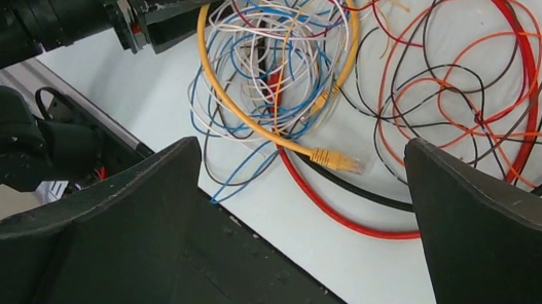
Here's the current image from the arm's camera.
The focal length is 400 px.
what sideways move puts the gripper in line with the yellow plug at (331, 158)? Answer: 1 in to the right
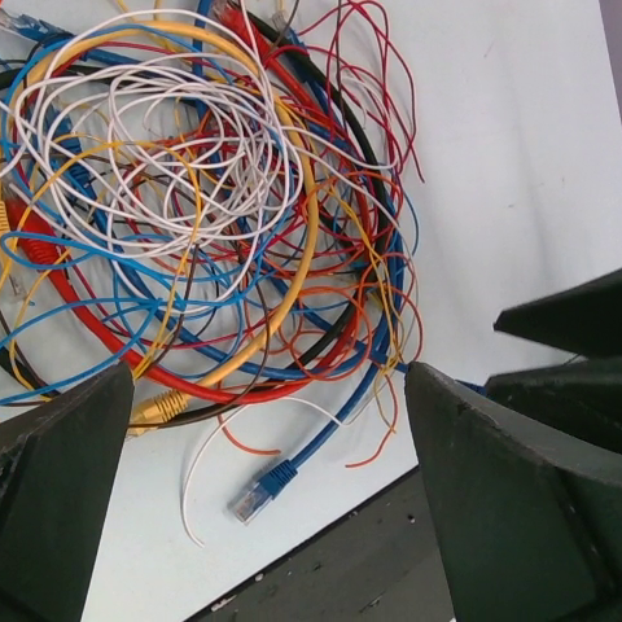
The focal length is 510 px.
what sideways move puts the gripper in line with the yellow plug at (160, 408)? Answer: 2 in to the left
